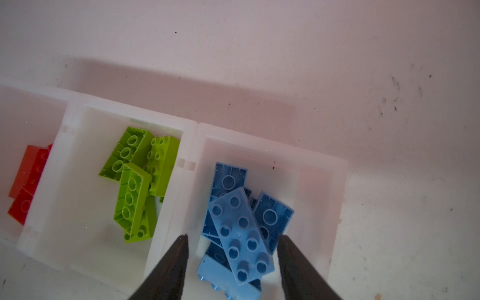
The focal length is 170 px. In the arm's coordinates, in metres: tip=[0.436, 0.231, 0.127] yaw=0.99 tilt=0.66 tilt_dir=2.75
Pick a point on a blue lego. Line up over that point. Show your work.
Blue lego: pixel (250, 260)
Spot straight below the gripper: (236, 226)
Offset right in the image ≈ 0.011 m
Offset up in the image ≈ -0.024 m
Image right, in the arm's axes = (cos(yaw), sin(yaw)) = (cos(0.99), sin(0.99)) = (0.549, 0.836)
Image up, in the arm's axes = (-sin(yaw), cos(yaw)) = (-0.836, 0.549)
Move = offset right × image right + offset up × image up = 0.011 × (0.549, 0.836) + (-0.024) × (-0.836, 0.549) = (0.026, -0.004) m
New position = tip + move = (0.436, 0.231) + (0.026, -0.004) = (0.462, 0.227) m
Length of the move = √(0.026² + (-0.004)²) = 0.026 m
Already lined up (within 0.02 m)? 0.026 ≥ 0.02, so no
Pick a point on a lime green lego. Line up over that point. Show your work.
Lime green lego: pixel (134, 146)
Spot straight below the gripper: (236, 226)
Offset right in the image ≈ -0.126 m
Offset up in the image ≈ 0.073 m
Image right, in the arm's axes = (cos(yaw), sin(yaw)) = (cos(0.99), sin(0.99)) = (0.549, 0.836)
Image up, in the arm's axes = (-sin(yaw), cos(yaw)) = (-0.836, 0.549)
Move = offset right × image right + offset up × image up = -0.126 × (0.549, 0.836) + 0.073 × (-0.836, 0.549) = (-0.130, -0.065) m
New position = tip + move = (0.436, 0.231) + (-0.130, -0.065) = (0.306, 0.166) m
Length of the move = √((-0.130)² + (-0.065)²) = 0.145 m
Already lined up (within 0.02 m)? 0.145 ≥ 0.02, so no
